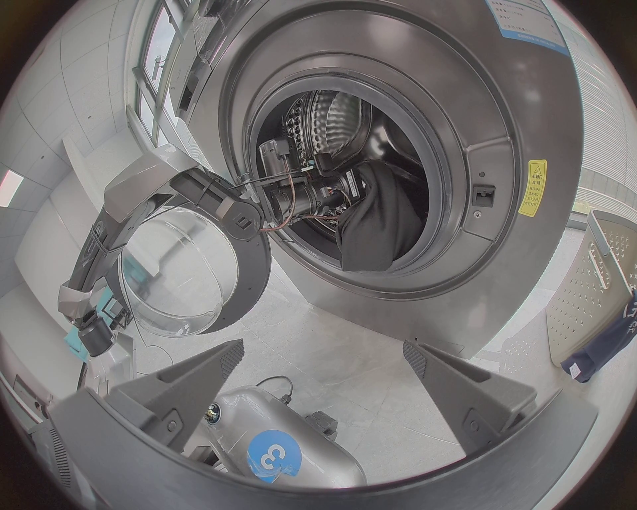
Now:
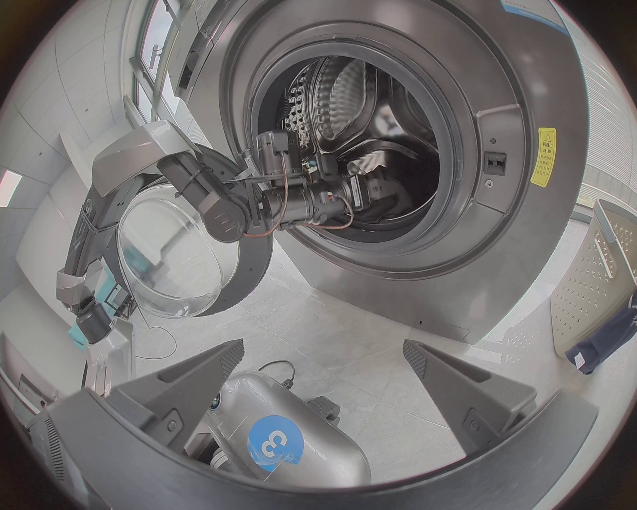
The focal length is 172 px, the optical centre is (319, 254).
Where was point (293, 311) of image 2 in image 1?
[291, 327]
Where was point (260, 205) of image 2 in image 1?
moved
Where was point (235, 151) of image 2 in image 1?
[234, 174]
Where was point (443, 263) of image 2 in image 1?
[435, 285]
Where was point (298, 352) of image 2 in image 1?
[296, 368]
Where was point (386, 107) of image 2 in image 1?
[381, 128]
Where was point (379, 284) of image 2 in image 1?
[374, 303]
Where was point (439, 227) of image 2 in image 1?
[430, 253]
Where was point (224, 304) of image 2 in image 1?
[224, 323]
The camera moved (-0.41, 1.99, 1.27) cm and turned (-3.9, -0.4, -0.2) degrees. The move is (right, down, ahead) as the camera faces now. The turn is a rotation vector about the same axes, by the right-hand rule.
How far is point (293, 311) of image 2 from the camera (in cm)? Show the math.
Same point in image 1: (291, 327)
Lens distortion: small
Corrected for the turn = (291, 327) rotated by (3.9, 0.4, 0.2) degrees = (293, 313)
Parallax in y = 313 - 311 = 2 px, too small to triangulate
Estimated depth ≈ 66.7 cm
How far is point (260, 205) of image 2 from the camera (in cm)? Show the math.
Same point in image 1: it moved, so can't triangulate
Estimated depth ≈ 20.9 cm
